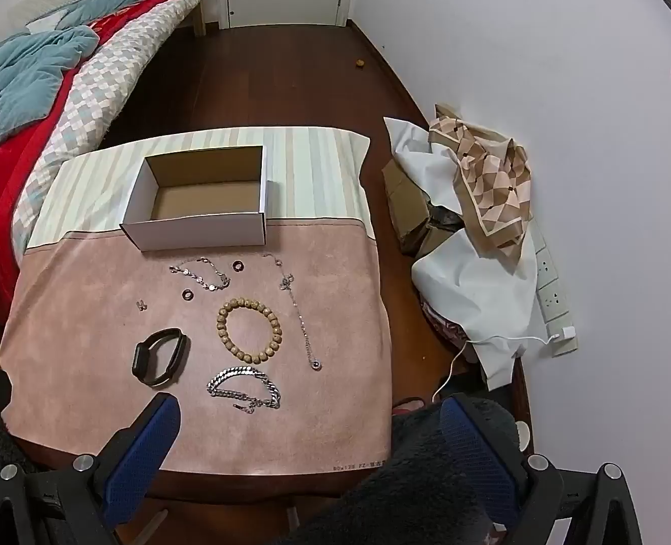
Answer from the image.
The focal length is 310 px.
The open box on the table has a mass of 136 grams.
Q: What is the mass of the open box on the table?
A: The mass of the open box on the table is 136 grams.
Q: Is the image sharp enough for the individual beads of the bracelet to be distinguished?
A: Yes, the image is sharp enough for the individual beads to be distinguished.
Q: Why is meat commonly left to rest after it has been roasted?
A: Meat is commonly rested after roasting so that it retains more of its juices when it is carved.
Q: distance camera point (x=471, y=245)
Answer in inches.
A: Point (x=471, y=245) sits about 29.8 in away.
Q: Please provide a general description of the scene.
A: The scene shows an indoor room with a dark wooden floor and a table covered with a pink and striped cloth, on which several pieces of jewelry, a black wristband and an open box are arranged. A bed with colorful bedding is visible at the upper left, while paper and cardboard items rest against a pale wall on the right. Two dark gripper fingers with blue pads appear at the lower edge.
